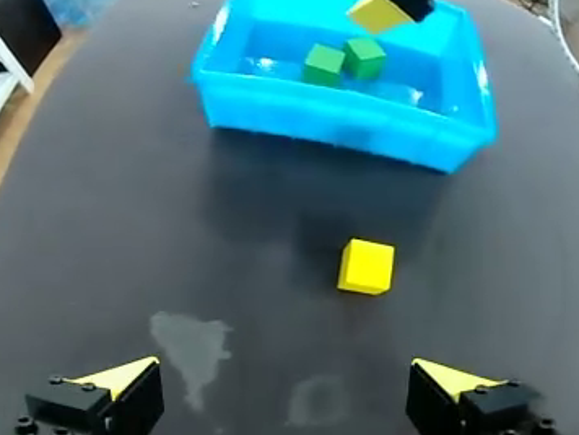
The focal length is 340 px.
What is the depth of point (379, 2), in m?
0.134
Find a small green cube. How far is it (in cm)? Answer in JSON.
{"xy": [363, 54], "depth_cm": 26.9}
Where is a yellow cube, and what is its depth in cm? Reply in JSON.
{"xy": [368, 261], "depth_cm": 22.4}
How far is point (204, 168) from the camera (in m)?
0.272
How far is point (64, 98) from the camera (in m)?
0.292
